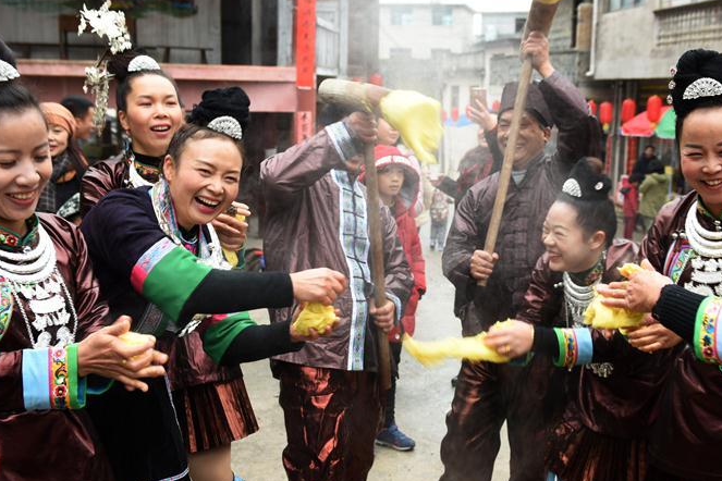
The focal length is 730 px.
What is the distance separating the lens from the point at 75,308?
203 cm

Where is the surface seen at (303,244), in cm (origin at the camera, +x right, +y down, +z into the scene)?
(-22, 2, 283)

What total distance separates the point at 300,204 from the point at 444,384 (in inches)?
119

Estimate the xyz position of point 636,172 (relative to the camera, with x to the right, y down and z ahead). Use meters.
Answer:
(4.47, -1.10, 11.74)

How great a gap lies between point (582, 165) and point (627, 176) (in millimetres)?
10003

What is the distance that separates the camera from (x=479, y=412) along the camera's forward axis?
10.7ft

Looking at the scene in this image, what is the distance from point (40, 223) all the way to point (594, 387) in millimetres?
2000

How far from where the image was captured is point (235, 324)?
2.50 meters

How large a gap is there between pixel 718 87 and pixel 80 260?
2.02 m

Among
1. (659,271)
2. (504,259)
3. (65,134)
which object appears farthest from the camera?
(65,134)

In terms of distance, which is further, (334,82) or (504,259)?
(504,259)

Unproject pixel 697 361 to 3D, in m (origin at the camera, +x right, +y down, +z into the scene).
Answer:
(1.11, 0.40, 2.36)

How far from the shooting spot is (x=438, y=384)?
5468 mm

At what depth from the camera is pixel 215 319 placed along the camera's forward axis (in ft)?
8.25

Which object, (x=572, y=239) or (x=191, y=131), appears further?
(x=572, y=239)

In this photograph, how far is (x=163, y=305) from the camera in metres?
2.05

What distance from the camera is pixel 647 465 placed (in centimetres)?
262

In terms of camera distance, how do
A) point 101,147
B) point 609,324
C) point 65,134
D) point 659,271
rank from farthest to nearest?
point 101,147 → point 65,134 → point 659,271 → point 609,324

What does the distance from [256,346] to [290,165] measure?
69 cm

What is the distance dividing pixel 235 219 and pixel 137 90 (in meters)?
0.67

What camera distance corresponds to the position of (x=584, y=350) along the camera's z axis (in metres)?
2.66

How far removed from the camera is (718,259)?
2382mm

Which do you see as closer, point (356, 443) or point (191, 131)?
point (191, 131)
